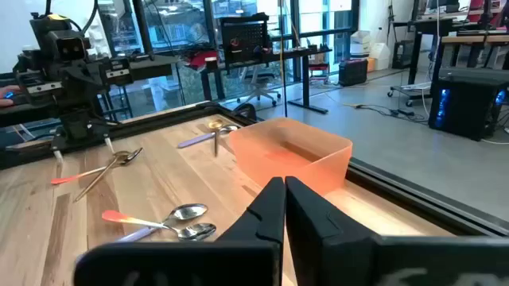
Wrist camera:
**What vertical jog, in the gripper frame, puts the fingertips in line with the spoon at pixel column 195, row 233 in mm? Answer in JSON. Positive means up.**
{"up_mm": -170}

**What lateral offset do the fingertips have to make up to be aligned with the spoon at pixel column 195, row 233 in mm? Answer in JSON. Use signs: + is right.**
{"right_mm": -94}

